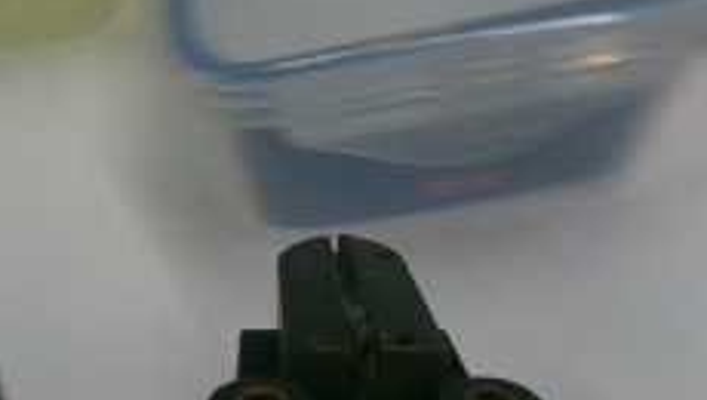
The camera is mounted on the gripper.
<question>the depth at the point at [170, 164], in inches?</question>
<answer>8.1</answer>
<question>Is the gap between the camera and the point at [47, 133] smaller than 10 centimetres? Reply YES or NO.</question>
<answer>NO</answer>
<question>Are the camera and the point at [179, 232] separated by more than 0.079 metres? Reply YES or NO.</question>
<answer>YES</answer>
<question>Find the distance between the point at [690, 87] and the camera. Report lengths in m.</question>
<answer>0.214</answer>
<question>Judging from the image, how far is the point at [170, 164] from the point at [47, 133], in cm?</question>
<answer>4.7</answer>
